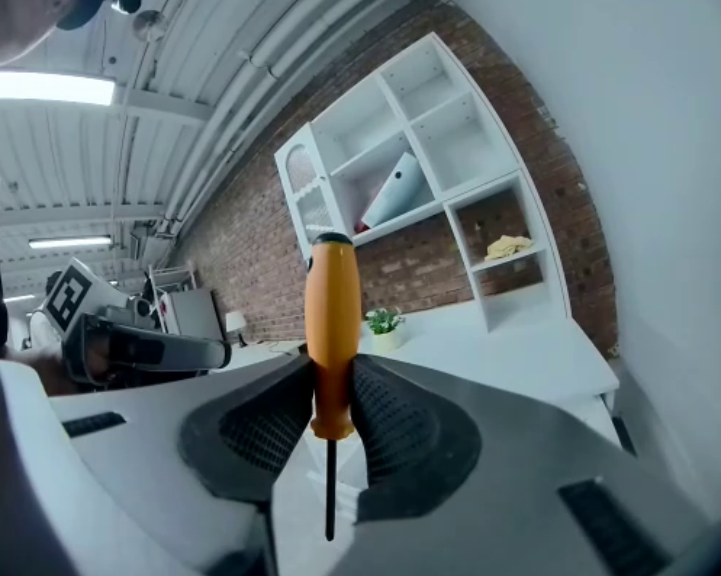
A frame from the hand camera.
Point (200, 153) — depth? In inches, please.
Maybe 54.1 inches.

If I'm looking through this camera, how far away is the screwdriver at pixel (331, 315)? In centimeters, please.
Looks like 10.5 centimeters.

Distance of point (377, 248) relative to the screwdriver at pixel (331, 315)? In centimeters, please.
Roughly 115.0 centimeters in a straight line.

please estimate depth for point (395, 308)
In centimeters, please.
Approximately 125.7 centimeters.

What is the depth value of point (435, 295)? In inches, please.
44.2 inches from the camera.

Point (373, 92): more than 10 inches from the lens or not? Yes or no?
Yes

